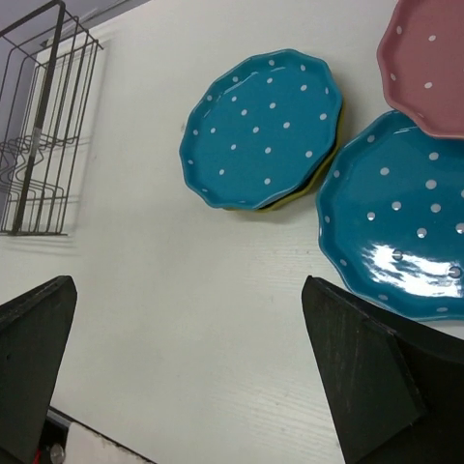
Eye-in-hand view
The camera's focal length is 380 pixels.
<question>With 12 o'clock as straight ahead, which is closer to the direction of the pink plate at column 437, row 53 for a viewer at the camera looking where it looks: 3 o'clock or 9 o'clock?</question>
<answer>3 o'clock</answer>
<question>Pulling the pink plate at column 437, row 53 to centre it in the picture: is the leading edge its right or left side?</question>
<answer>left</answer>
